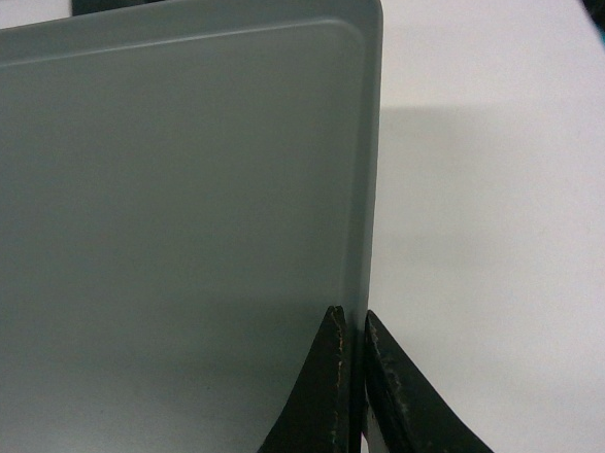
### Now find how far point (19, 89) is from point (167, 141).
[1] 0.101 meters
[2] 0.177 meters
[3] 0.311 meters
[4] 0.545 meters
1

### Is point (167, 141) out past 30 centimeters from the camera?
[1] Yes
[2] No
2

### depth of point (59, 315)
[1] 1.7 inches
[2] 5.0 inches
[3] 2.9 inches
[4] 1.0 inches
2

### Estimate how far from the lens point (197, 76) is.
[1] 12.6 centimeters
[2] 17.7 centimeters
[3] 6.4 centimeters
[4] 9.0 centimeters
2

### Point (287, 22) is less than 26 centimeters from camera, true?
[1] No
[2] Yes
2

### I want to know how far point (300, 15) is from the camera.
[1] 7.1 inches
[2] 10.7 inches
1

